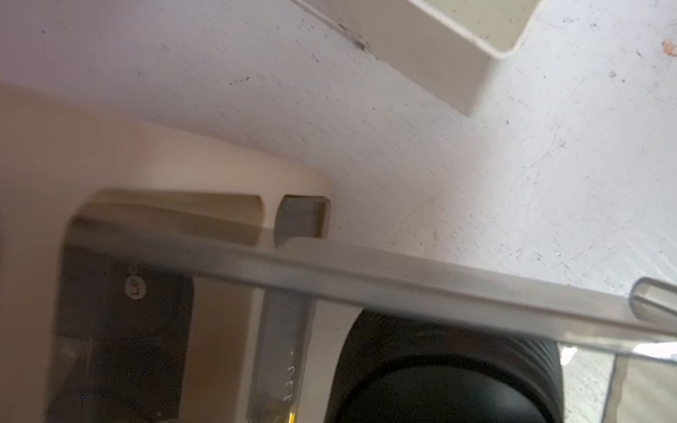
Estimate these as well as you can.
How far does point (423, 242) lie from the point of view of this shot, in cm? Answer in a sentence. The depth of point (423, 242) is 20.2cm.
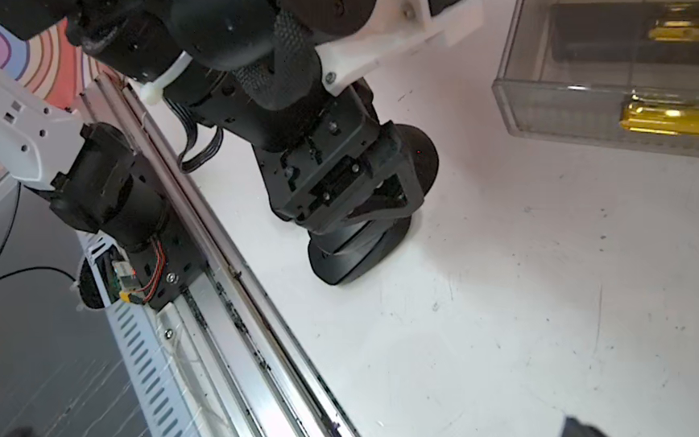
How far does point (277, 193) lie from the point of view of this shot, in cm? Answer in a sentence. The depth of point (277, 193) is 29.2cm.
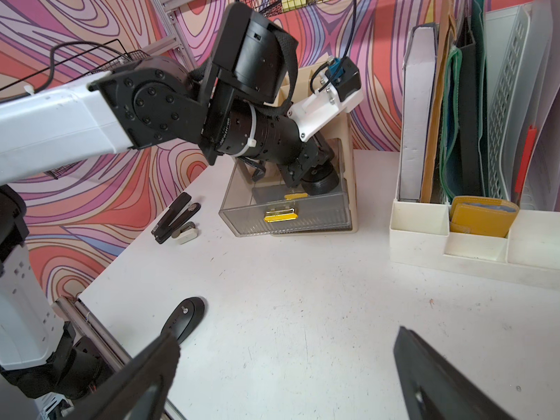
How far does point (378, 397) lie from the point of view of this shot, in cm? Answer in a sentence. The depth of point (378, 397) is 32.5cm.
